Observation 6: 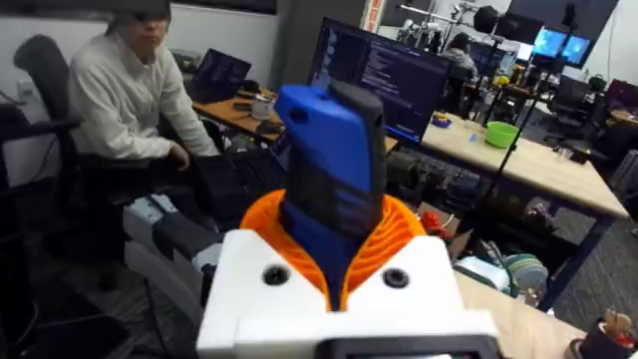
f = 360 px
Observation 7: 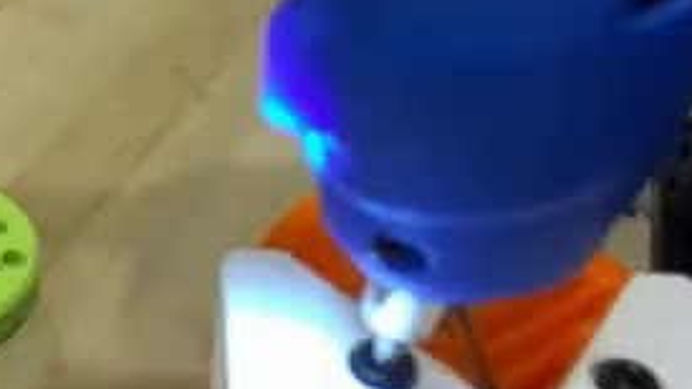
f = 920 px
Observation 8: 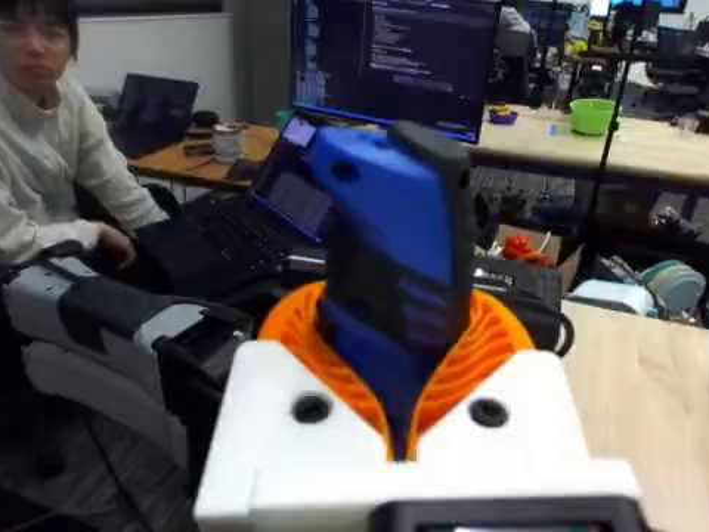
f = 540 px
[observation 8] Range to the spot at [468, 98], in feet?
About 4.6 feet.
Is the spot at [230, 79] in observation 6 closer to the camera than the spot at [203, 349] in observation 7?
No.
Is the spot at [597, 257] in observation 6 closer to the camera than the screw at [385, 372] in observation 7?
No.
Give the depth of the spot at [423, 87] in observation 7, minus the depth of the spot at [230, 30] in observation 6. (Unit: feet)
-8.7 feet.
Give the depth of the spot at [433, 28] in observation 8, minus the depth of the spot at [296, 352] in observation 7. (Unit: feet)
4.1 feet.
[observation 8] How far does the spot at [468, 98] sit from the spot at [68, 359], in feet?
About 3.9 feet.
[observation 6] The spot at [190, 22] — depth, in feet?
About 8.0 feet.
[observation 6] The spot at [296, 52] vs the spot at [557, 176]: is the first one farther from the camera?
Yes.
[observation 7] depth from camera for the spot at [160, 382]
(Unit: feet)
About 1.1 feet.
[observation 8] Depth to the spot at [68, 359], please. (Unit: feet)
About 1.6 feet.
